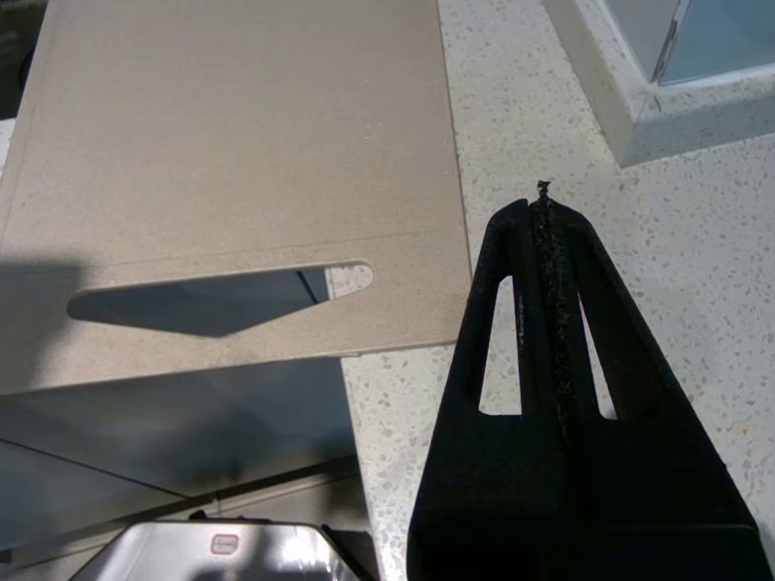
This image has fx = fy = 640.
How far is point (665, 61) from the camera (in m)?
0.299
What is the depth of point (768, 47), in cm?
31.1
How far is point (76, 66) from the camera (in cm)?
37.9
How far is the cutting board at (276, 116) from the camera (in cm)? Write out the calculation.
Real size ≈ 24.8 cm
Endpoints: (11, 146), (447, 97)
Size in pixels = sqrt((447 - 11)^2 + (146 - 97)^2) = 439 px
Depth = focal length * real size / size in pixels = 640 * 24.8 / 439 = 36.2 cm
